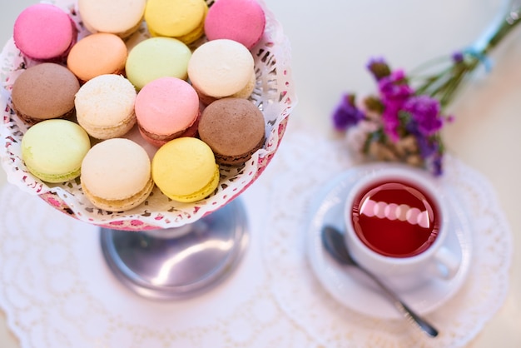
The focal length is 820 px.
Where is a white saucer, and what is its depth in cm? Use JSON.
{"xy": [356, 280], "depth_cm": 66.5}
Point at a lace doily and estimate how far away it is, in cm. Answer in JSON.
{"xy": [346, 320], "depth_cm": 66.5}
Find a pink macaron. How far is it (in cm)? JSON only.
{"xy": [167, 110], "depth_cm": 56.6}
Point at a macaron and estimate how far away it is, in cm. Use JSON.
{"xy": [116, 175], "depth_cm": 55.9}
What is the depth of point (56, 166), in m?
0.56
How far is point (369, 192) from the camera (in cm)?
65.6
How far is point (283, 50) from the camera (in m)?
0.60
